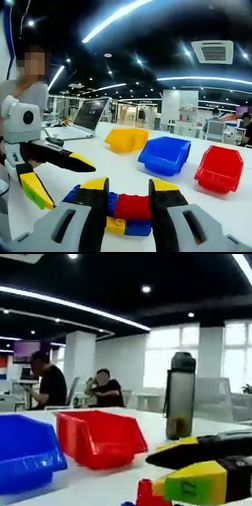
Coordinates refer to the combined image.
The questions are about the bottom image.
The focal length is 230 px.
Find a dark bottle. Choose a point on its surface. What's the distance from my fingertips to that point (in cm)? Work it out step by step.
Where the fingertips would meet: pixel (155, 500), depth ≈ 12.4 cm
Dark bottle: pixel (179, 396), depth ≈ 60.6 cm
Forward = object depth - fingertip depth = 60.6 - 12.4 = 48.2 cm
Right of the fingertips ≈ 5.6 cm
Down from the fingertips ≈ -9.1 cm
Straight-line distance = sqrt(forward^2 + right^2 + down^2) = sqrt(48.2^2 + 5.6^2 + (-9.1)^2) = 49.4 cm
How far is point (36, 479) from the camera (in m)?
0.256
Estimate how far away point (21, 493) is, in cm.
23.8
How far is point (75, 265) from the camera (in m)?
2.824
